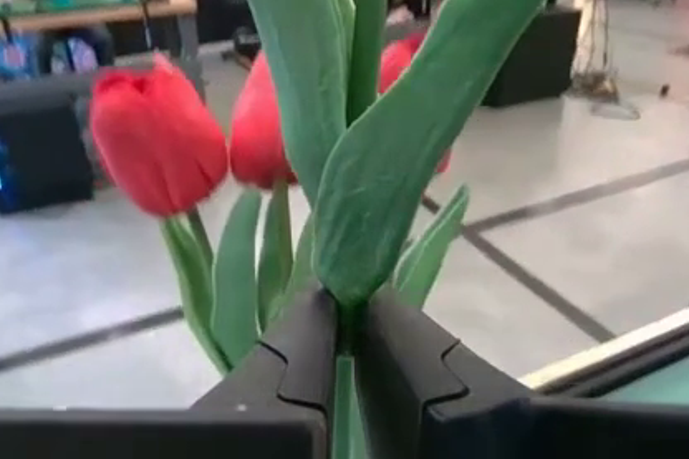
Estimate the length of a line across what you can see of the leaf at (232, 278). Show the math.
Real size ≈ 1.3 cm
Endpoints: (213, 278), (255, 279)
Size in the image = √((255 − 213)² + (279 − 278)²) = 42 px
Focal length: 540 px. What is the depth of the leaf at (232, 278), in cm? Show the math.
Distance from the camera = focal length × real size / size in the image = 540 × 1.3 / 42 = 16.7 cm
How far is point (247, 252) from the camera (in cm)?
16.8
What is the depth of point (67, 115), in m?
2.497
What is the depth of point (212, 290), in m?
0.175
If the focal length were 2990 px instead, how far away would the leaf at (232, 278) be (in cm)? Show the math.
Distance from the camera = focal length × real size / size in the image = 2990 × 1.3 / 42 = 92.5 cm
